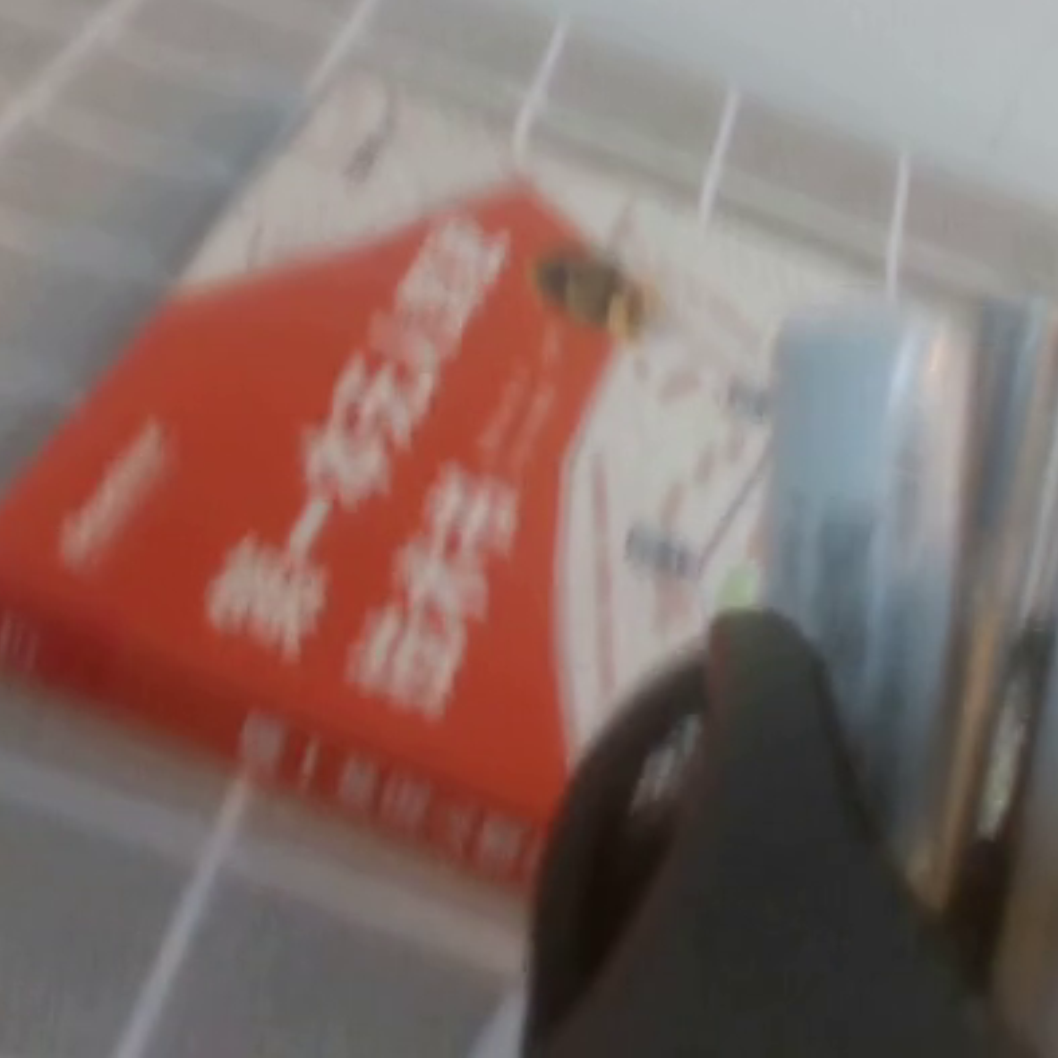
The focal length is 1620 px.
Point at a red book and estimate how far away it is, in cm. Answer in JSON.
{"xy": [412, 482], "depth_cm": 26.4}
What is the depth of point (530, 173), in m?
0.348
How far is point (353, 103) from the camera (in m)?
0.347
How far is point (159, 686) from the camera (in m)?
0.226
